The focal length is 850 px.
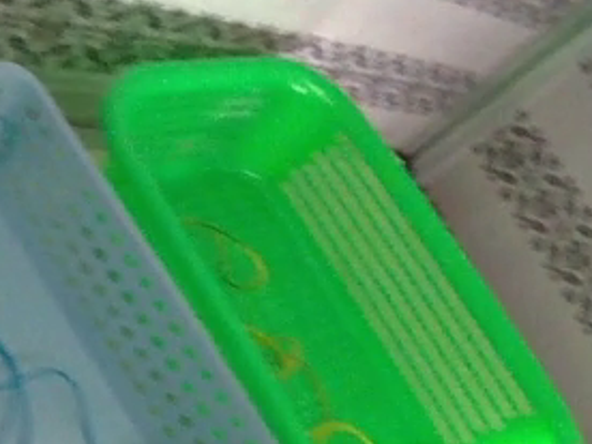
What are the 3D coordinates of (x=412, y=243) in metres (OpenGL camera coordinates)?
(0.084, -0.016, -0.657)

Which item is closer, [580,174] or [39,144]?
[39,144]

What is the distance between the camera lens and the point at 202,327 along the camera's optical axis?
0.45m

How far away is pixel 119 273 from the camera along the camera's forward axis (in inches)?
18.30

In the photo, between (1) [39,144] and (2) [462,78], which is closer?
(1) [39,144]

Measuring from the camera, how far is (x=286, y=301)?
64.0 cm

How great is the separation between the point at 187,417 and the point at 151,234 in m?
0.10

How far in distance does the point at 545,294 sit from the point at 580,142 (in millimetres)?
153

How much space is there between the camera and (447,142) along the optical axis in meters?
0.94

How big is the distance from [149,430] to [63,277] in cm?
10.2

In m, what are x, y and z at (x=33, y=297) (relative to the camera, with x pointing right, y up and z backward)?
(-0.155, -0.044, -0.481)

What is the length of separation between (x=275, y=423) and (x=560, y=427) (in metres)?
0.27

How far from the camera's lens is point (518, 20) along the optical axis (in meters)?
0.82

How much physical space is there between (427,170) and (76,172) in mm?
564

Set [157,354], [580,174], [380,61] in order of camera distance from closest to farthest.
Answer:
[157,354] < [380,61] < [580,174]

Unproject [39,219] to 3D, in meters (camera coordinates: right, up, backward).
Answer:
(-0.153, 0.001, -0.489)

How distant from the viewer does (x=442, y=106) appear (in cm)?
91.6

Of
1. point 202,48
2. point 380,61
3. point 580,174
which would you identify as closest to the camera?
point 202,48

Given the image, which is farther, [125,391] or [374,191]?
[374,191]

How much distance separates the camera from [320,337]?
0.64 m

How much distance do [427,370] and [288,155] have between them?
0.646 ft

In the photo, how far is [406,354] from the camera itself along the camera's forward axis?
26.13 inches

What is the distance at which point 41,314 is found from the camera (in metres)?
0.48
